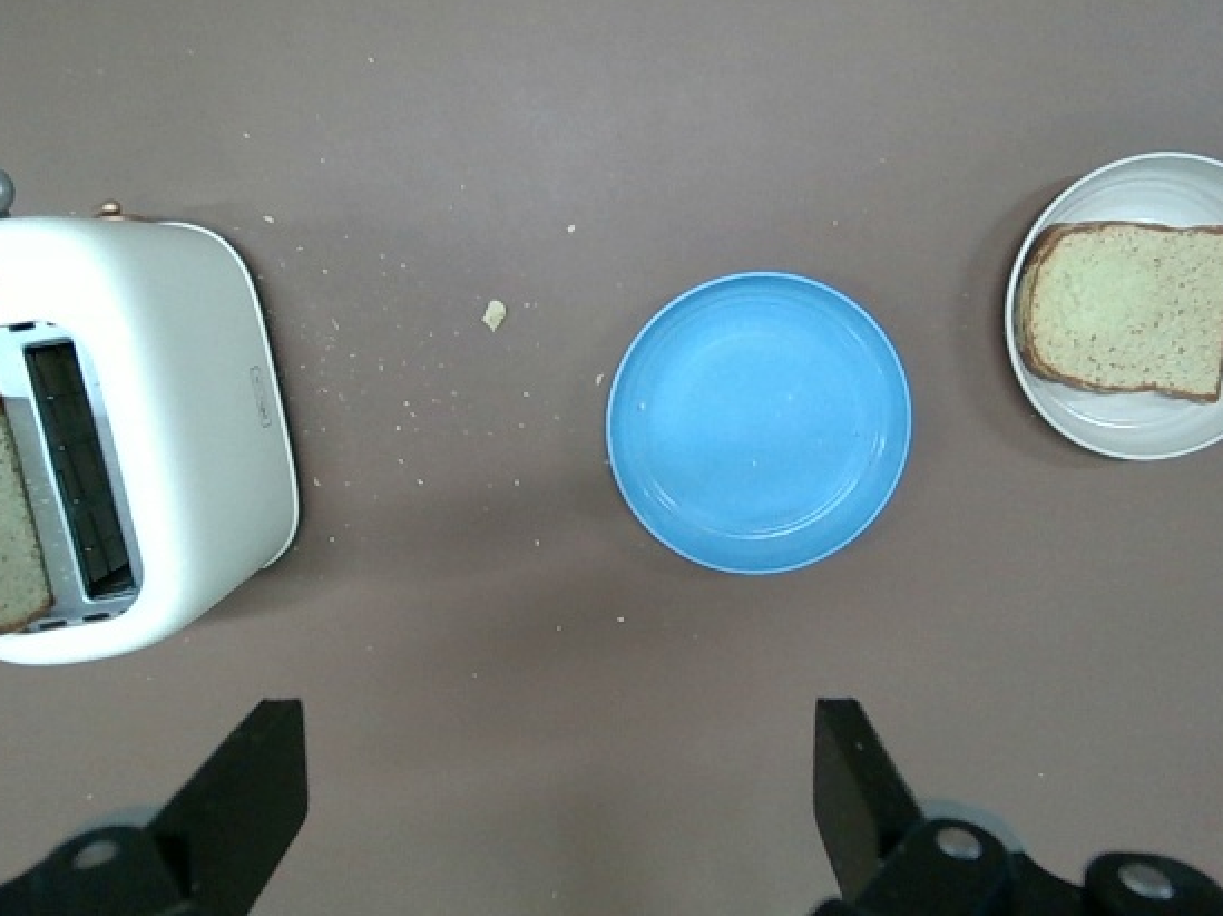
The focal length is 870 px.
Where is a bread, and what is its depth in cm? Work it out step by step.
Location: (1123, 301)
Endpoints: (1119, 391), (1137, 222)
Apparent span = √((1137 − 1119)² + (391 − 222)²) = 170 px
Actual span ≈ 10.9 cm
Distance from the camera = focal length × actual span / apparent span = 870 × 10.9 / 170 = 55.8 cm
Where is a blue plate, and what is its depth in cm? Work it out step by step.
Location: (760, 404)
Endpoints: (651, 530), (866, 315)
Apparent span = √((866 − 651)² + (530 − 315)²) = 304 px
Actual span ≈ 19.9 cm
Distance from the camera = focal length × actual span / apparent span = 870 × 19.9 / 304 = 57.0 cm
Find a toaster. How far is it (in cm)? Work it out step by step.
Location: (112, 326)
Endpoints: (46, 217), (144, 645)
Apparent span = √((144 − 46)² + (645 − 217)²) = 439 px
Actual span ≈ 21.4 cm
Distance from the camera = focal length × actual span / apparent span = 870 × 21.4 / 439 = 42.4 cm
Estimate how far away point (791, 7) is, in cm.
55.0
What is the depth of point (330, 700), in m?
0.605
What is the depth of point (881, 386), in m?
0.571
